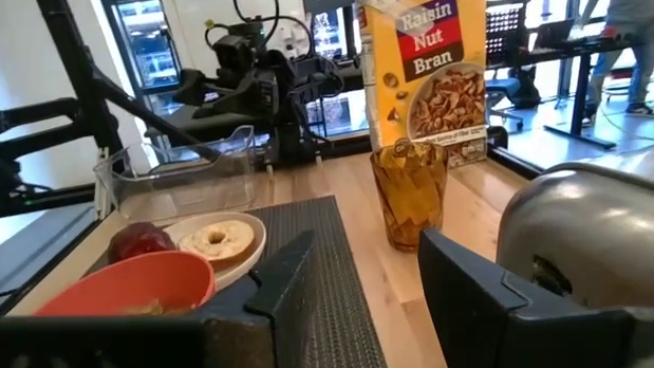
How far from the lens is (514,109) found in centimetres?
425.0

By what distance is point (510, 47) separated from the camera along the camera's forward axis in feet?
7.865

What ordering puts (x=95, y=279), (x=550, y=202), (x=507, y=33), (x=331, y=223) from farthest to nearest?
(x=507, y=33) → (x=331, y=223) → (x=95, y=279) → (x=550, y=202)

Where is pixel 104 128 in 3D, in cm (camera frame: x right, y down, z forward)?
(-44.6, -11.1, 69.2)

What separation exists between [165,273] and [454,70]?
523mm

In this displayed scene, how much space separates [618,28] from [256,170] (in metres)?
3.467

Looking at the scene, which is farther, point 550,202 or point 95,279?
point 95,279

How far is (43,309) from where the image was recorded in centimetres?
29.5

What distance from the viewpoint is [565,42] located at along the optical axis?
2.748m

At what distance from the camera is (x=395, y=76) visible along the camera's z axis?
1.801 ft

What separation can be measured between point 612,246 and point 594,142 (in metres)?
3.720

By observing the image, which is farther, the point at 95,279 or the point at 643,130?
the point at 643,130

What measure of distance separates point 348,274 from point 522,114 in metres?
4.529

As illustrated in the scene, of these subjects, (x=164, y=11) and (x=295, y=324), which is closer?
(x=295, y=324)

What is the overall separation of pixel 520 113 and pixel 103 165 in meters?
4.631

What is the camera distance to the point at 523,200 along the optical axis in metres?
0.161

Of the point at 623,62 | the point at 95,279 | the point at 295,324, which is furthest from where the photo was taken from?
the point at 623,62

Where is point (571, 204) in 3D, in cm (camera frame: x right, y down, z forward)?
(9.9, 0.8, 13.4)

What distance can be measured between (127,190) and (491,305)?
2.196 feet

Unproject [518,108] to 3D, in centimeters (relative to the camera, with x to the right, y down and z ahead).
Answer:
(242.8, -95.8, 425.5)

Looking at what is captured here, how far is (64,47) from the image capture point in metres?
0.628

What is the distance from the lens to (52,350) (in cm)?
3.7

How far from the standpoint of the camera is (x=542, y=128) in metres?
3.598
